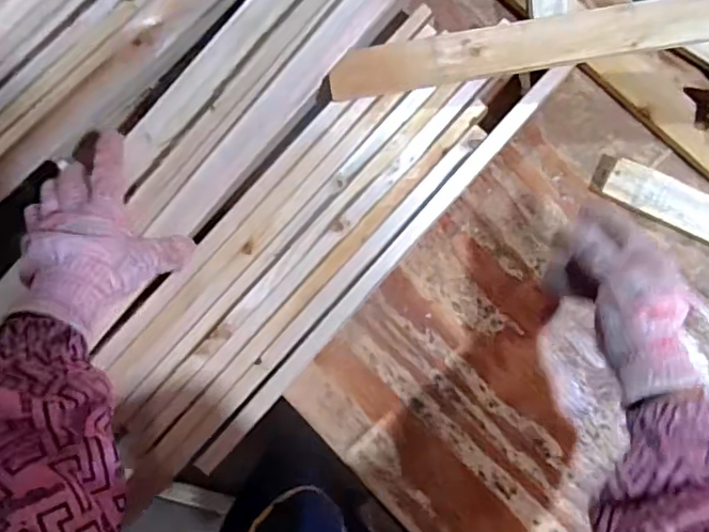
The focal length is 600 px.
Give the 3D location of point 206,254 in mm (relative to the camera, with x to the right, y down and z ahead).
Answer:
(-131, -10, 545)

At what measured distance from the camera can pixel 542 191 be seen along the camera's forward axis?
564 mm

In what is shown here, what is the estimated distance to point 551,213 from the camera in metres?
0.563

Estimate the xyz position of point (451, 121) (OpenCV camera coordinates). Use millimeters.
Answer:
(88, -130, 531)

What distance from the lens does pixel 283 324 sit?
1.772 ft

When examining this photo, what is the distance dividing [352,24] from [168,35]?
6.48 inches

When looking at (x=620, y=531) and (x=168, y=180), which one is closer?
(x=620, y=531)

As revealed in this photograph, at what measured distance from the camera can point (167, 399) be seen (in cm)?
54.2

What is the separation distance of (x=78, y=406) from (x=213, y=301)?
0.191 meters

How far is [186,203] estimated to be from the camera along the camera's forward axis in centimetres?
52.2

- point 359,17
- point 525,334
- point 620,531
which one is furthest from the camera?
point 525,334

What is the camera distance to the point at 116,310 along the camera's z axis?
0.549m

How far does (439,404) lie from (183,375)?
9.37 inches

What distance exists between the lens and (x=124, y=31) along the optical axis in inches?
20.25

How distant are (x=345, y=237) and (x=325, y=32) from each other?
17.3 cm

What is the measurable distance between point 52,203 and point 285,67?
224 millimetres

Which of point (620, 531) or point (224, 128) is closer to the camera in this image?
point (620, 531)

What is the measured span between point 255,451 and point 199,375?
0.839m

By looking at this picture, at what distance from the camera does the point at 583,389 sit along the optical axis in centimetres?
56.2

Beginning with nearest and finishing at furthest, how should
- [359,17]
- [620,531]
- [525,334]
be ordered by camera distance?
[620,531] → [359,17] → [525,334]

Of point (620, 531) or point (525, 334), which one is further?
point (525, 334)

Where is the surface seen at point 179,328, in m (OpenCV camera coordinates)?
(-0.155, 0.056, 0.544)

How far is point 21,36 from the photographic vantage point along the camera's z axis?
0.527 m
